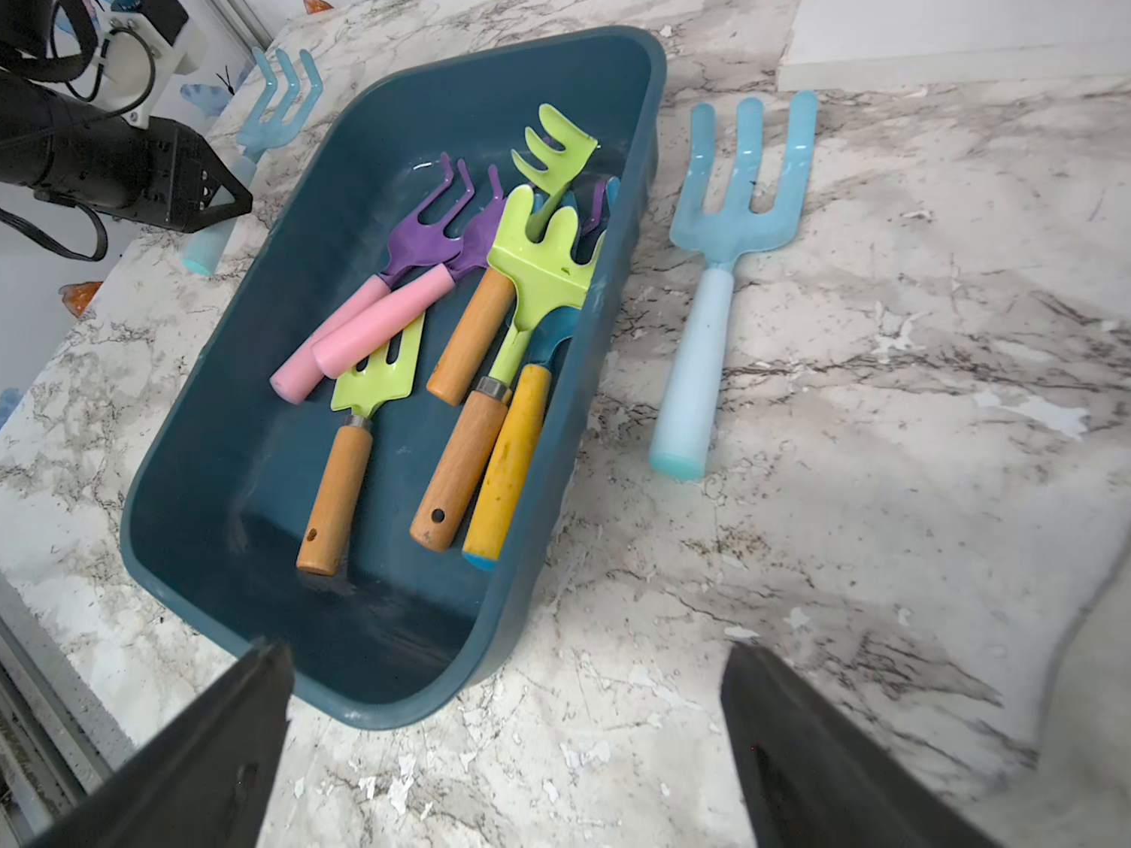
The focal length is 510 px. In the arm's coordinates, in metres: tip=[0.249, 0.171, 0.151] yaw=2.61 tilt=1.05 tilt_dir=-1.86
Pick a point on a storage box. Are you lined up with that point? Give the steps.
Storage box: at (471, 86)
Where the gripper would land, going straight down: (630, 700)
Offset right in the picture ≈ -0.052 m
Offset up in the picture ≈ 0.341 m
Picture right, in the arm's axes = (cos(yaw), sin(yaw)) = (cos(2.61), sin(2.61)) = (-0.862, 0.507)
Picture up, in the arm's axes = (-sin(yaw), cos(yaw)) = (-0.507, -0.862)
Move = offset right × picture right + offset up × picture up = -0.052 × (-0.862, 0.507) + 0.341 × (-0.507, -0.862) = (-0.128, -0.320) m
New position = tip + move = (0.249, 0.171) + (-0.128, -0.320) = (0.121, -0.149) m
Length of the move = √((-0.128)² + (-0.320)²) = 0.345 m
Lined up (within 0.02 m)? 0.345 ≥ 0.02, so no
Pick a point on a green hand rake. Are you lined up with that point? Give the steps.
Green hand rake: at (538, 257)
Where the gripper would land, going straight down: (630, 700)
Offset right in the picture ≈ -0.017 m
Offset up in the picture ≈ 0.200 m
Picture right, in the arm's axes = (cos(yaw), sin(yaw)) = (cos(2.61), sin(2.61)) = (-0.862, 0.507)
Picture up, in the arm's axes = (-sin(yaw), cos(yaw)) = (-0.507, -0.862)
Move = offset right × picture right + offset up × picture up = -0.017 × (-0.862, 0.507) + 0.200 × (-0.507, -0.862) = (-0.087, -0.181) m
New position = tip + move = (0.249, 0.171) + (-0.087, -0.181) = (0.162, -0.010) m
Length of the move = √((-0.087)² + (-0.181)²) = 0.201 m
Lined up (within 0.02 m)? 0.201 ≥ 0.02, so no
